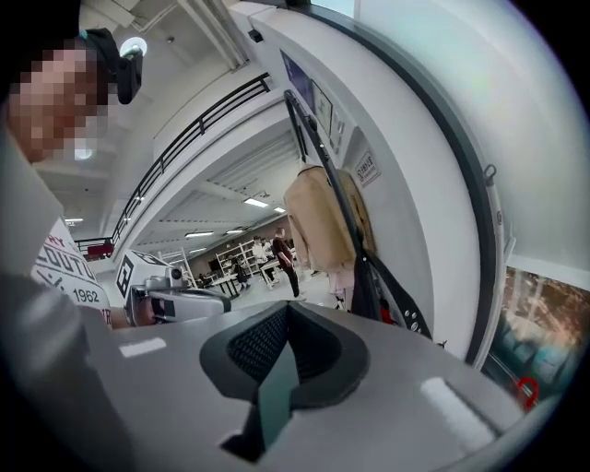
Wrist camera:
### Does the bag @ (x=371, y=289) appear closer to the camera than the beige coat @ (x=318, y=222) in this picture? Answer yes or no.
yes

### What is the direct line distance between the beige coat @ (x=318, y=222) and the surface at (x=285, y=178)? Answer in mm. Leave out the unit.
3299

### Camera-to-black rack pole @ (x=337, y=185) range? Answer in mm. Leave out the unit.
317

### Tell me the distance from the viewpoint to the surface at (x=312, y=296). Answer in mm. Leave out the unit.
2668

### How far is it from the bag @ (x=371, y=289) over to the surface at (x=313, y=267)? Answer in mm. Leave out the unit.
708

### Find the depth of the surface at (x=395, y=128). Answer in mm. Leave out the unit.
304

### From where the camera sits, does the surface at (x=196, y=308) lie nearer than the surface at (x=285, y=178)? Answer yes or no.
yes

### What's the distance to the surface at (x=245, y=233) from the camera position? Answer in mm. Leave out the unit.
5645

